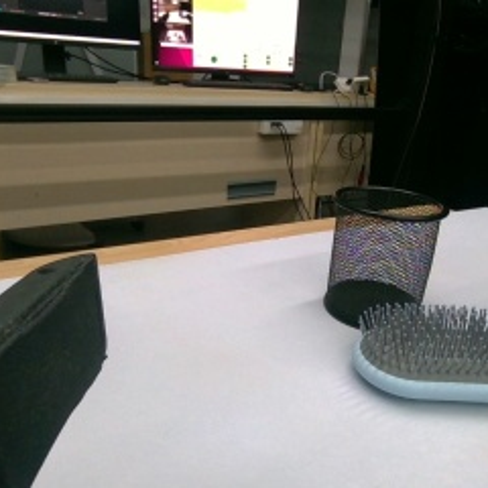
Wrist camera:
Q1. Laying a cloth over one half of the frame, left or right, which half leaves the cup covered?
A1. Right

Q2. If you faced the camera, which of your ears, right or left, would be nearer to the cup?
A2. Left

